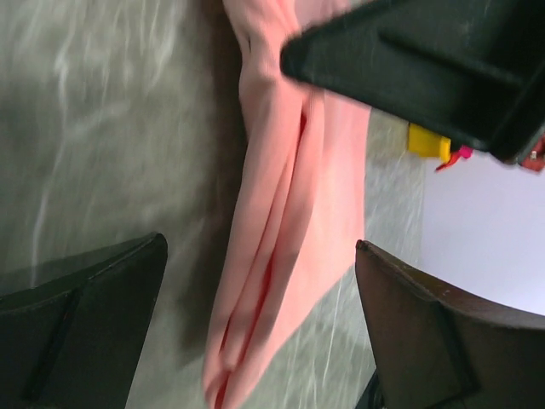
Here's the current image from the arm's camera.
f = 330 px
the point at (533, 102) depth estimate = 10 cm
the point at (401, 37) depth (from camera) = 11 cm
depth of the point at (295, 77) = 12 cm
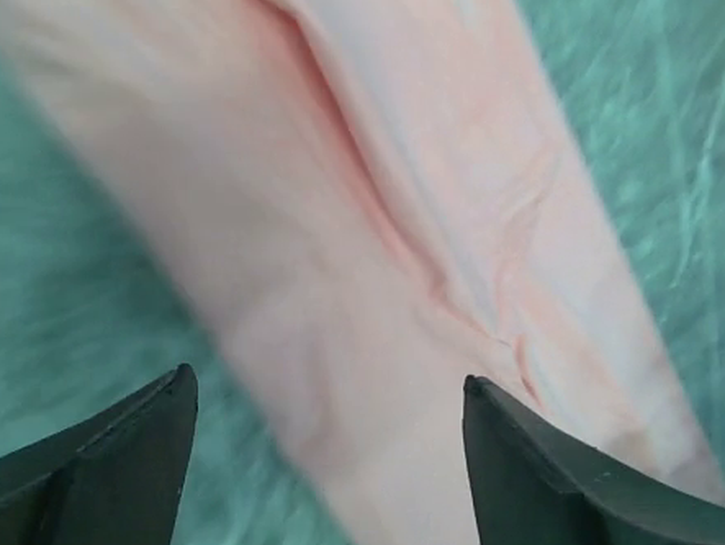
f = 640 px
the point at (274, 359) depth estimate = 25 cm
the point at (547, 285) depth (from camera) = 33 cm
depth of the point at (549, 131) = 33 cm
